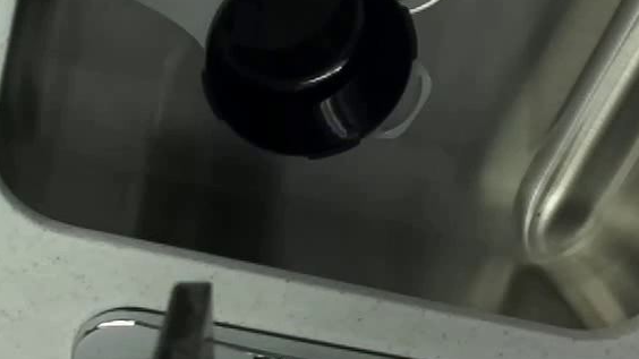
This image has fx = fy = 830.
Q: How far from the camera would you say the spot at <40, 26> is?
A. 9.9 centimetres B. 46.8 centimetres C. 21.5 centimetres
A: B
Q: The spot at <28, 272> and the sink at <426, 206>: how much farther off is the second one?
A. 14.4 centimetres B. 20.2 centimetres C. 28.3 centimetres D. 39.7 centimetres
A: B
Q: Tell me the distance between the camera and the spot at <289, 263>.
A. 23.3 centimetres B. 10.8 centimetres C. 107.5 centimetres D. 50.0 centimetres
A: D
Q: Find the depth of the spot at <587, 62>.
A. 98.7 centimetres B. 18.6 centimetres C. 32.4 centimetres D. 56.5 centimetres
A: D
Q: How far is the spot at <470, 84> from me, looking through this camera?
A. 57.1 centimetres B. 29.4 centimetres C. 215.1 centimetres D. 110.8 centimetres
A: A
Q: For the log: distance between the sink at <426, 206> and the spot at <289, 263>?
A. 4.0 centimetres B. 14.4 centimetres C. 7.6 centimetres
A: B
